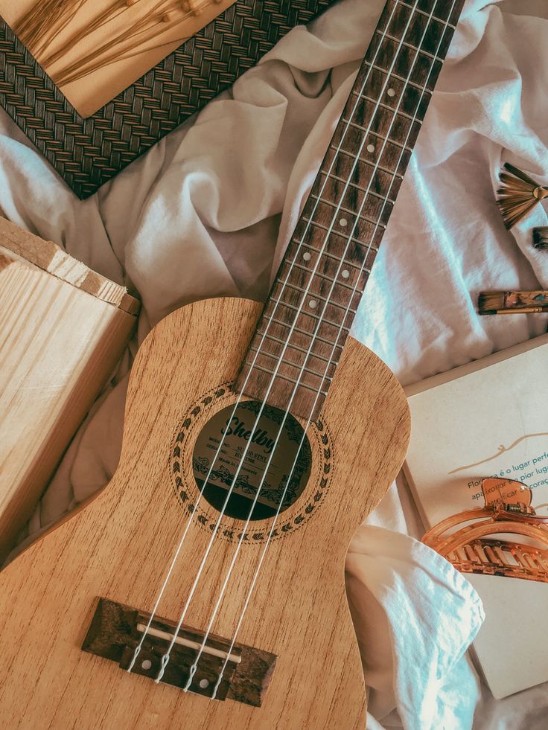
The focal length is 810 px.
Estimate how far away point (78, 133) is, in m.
0.453
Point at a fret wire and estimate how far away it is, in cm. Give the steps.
Location: (293, 364)
Opposite edges: (249, 349), (332, 377)
Span in pixels = √((332 − 249)² + (377 − 349)²) = 88 px
Physical span ≈ 4.4 cm
Depth = focal length × physical span ÷ span in pixels = 810 × 4.4 ÷ 88 = 40.5 cm
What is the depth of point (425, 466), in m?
0.484
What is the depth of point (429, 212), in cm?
48.3
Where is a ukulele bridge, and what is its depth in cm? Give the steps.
Location: (185, 650)
Opposite edges: (91, 625), (268, 683)
Span in pixels = √((268 − 91)² + (683 − 625)²) = 186 px
Physical span ≈ 8.7 cm
Depth = focal length × physical span ÷ span in pixels = 810 × 8.7 ÷ 186 = 37.9 cm
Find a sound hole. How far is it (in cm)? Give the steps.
Location: (253, 460)
Opposite edges: (192, 461), (311, 460)
Span in pixels = √((311 − 192)² + (461 − 460)²) = 119 px
Physical span ≈ 6.1 cm
Depth = focal length × physical span ÷ span in pixels = 810 × 6.1 ÷ 119 = 41.5 cm
